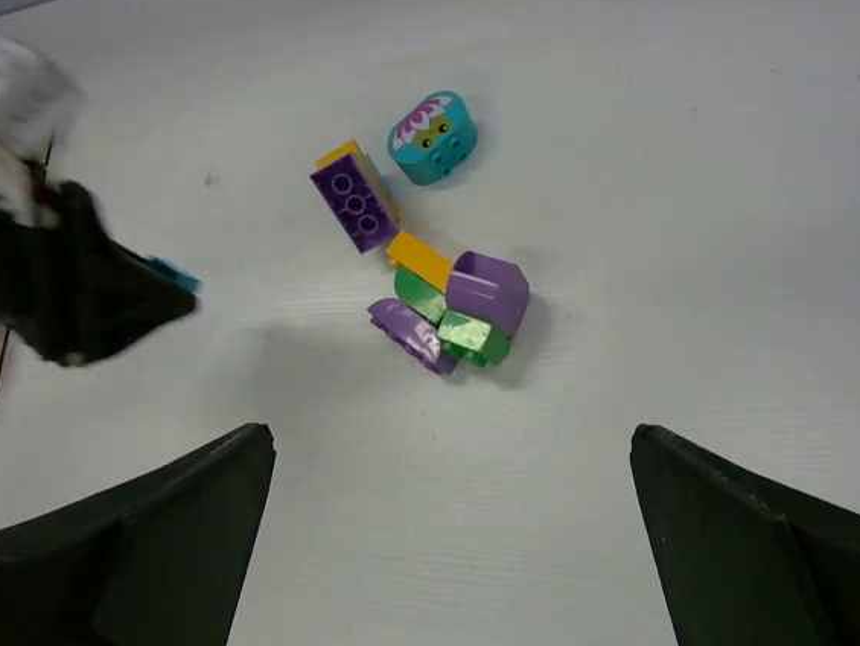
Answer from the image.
Compared with 4 centimeters, is the green brick @ [469, 338] wider? No
the move from the green brick @ [469, 338] to the yellow brick @ [408, 252] in camera left/right, up/down, forward/back? (in centimeters) 3.8 centimeters left, then 5.8 centimeters up, then 4.5 centimeters forward
If the green brick @ [469, 338] had to go to where the purple lego brick @ [394, 317] is, what would the move be in the camera's left/right, up/down and forward/back directions? (in centimeters) 4.6 centimeters left, then 1.4 centimeters up, then 3.7 centimeters forward
